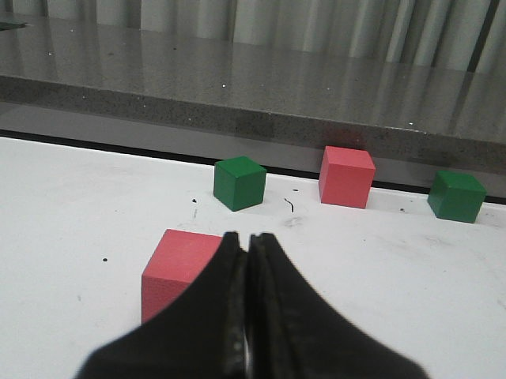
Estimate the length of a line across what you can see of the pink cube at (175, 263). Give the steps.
Actual size ≈ 7.5 cm
Edges: (141, 314), (196, 233)
Apparent size = √((196 − 141)² + (314 − 233)²) = 98 px
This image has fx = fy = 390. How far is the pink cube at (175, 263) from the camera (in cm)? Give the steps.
Distance from the camera = focal length × actual size / apparent size = 390 × 7.5 / 98 = 29.8 cm
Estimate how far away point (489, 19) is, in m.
1.075
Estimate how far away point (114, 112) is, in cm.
58.1
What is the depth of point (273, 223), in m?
0.469
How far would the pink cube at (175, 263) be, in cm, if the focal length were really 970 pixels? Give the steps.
Distance from the camera = focal length × actual size / apparent size = 970 × 7.5 / 98 = 74.2 cm
